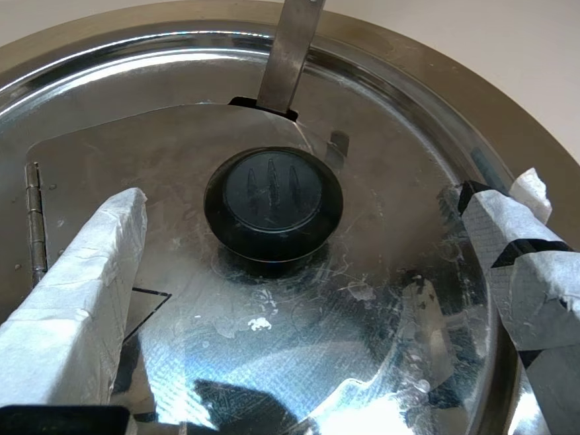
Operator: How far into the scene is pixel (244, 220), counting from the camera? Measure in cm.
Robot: 13 cm
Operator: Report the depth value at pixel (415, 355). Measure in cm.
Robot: 13 cm
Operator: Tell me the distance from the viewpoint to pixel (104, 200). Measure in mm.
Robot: 158 mm
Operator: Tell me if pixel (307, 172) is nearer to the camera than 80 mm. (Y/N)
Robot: N
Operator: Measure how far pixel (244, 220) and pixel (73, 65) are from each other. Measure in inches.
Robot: 5 in
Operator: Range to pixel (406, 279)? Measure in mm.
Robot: 146 mm
